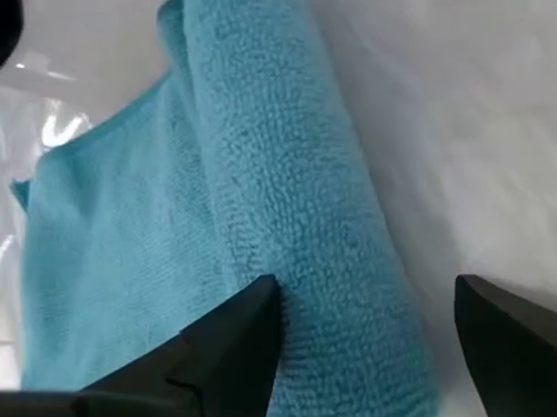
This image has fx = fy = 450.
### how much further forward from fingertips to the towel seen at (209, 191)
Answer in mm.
Around 28 mm

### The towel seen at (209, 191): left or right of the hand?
Left

